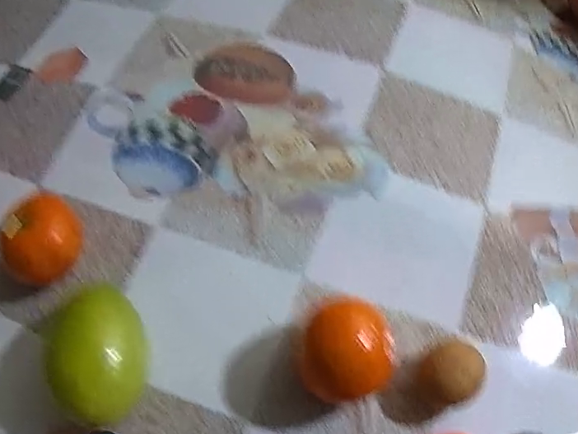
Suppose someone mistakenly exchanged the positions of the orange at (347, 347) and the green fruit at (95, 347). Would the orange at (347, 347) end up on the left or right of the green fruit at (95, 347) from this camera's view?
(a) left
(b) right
a
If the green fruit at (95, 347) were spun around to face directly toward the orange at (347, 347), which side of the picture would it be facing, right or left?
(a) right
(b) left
a
